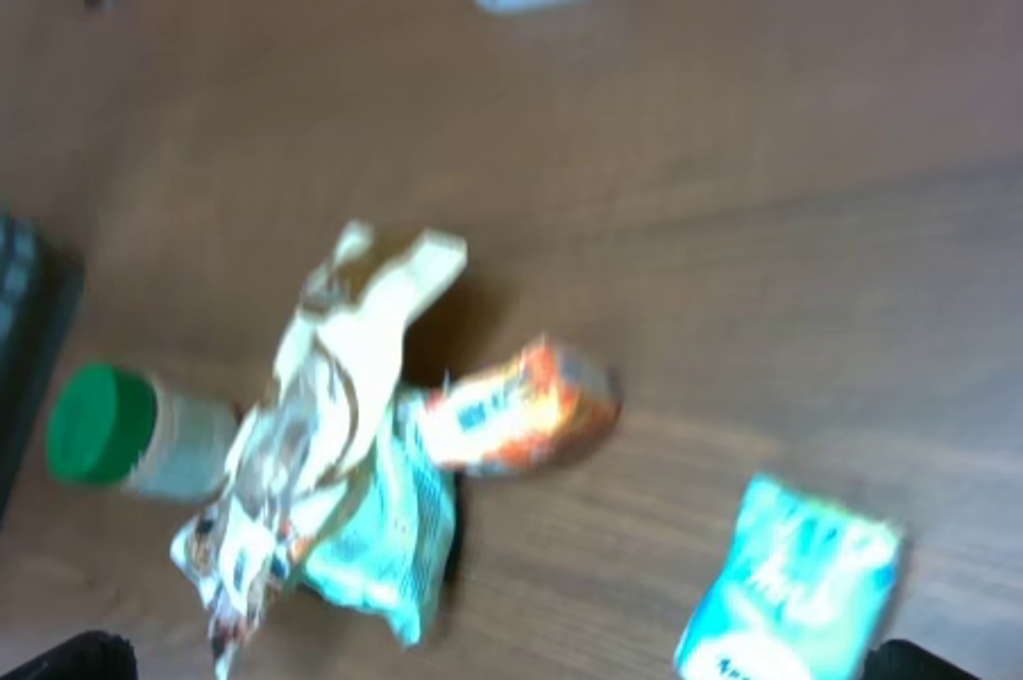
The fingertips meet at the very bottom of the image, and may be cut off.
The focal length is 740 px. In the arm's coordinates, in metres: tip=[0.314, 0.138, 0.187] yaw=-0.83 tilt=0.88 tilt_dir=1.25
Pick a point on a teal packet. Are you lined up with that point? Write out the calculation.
Teal packet: pixel (779, 631)
Spot straight below the gripper: (786, 654)
Error right in the image ≈ -0.002 m
Error up in the image ≈ 0.007 m
Image right, in the arm's axes = (cos(yaw), sin(yaw)) = (cos(-0.83), sin(-0.83)) = (0.675, -0.738)
Image up, in the arm's axes = (-sin(yaw), cos(yaw)) = (0.738, 0.675)
Move = error right × image right + error up × image up = -0.002 × (0.675, -0.738) + 0.007 × (0.738, 0.675) = (0.004, 0.006) m
Goal = tip + move = (0.314, 0.138) + (0.004, 0.006) = (0.318, 0.144) m
Length of the move = √(0.004² + 0.006²) = 0.007 m
Lined up (within 0.02 m)? 0.007 < 0.02, so yes
